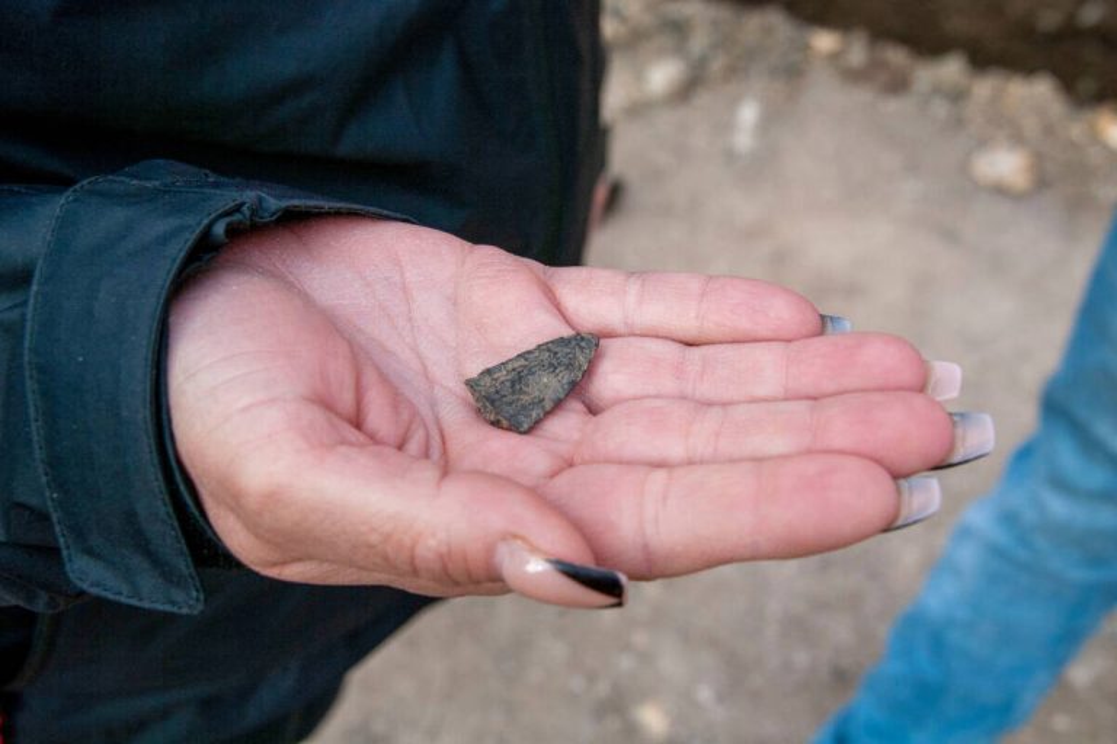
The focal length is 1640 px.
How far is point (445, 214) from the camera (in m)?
0.473
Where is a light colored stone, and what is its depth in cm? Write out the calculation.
Pixel: (1005, 169)
Edges: (970, 160), (1039, 176)
Size in the image = √((1039 - 970)² + (176 - 160)²) = 71 px
Real size ≈ 4.0 cm
Distance from the camera = focal length · real size / size in the image = 1640 · 4.0 / 71 = 92.4 cm
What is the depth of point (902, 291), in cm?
88.1
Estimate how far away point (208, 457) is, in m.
0.385
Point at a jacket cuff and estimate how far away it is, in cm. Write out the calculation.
Pixel: (122, 366)
Edges: (96, 593), (157, 162)
Size in the image = √((157 - 96)² + (593 - 162)²) = 435 px
Real size ≈ 10.1 cm
Distance from the camera = focal length · real size / size in the image = 1640 · 10.1 / 435 = 38.1 cm
